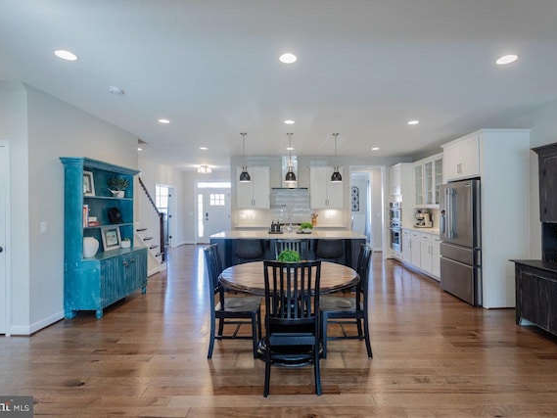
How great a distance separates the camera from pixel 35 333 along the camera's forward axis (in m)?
3.34

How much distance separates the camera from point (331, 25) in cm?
218

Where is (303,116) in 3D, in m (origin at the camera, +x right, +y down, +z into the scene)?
(0.36, -1.31, 4.25)

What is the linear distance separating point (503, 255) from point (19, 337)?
19.4ft

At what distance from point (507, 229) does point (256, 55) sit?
3932 millimetres

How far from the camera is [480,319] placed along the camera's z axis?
3.68 metres

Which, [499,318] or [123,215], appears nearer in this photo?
[499,318]

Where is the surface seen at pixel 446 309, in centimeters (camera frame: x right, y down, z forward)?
(226, 135, 403)

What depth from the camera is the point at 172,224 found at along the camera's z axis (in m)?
10.3

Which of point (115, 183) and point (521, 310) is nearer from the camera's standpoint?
point (521, 310)

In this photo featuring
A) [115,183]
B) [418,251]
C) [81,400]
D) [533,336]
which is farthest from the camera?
[418,251]

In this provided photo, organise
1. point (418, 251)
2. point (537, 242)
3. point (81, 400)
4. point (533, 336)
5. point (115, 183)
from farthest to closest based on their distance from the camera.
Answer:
point (418, 251), point (115, 183), point (537, 242), point (533, 336), point (81, 400)

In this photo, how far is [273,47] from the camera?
8.09 feet

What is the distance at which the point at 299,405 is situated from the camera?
2100 mm

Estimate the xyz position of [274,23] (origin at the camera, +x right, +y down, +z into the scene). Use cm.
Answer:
(-3, -132, 215)

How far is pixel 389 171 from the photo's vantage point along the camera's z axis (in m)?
7.74

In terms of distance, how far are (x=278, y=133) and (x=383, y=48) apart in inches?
114

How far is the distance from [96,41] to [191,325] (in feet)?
9.76

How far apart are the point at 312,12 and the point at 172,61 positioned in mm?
1349

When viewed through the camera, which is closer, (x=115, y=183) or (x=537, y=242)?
(x=537, y=242)

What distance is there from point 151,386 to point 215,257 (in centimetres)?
123

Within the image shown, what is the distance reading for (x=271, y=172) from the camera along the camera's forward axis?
24.9 ft

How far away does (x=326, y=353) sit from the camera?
278 centimetres
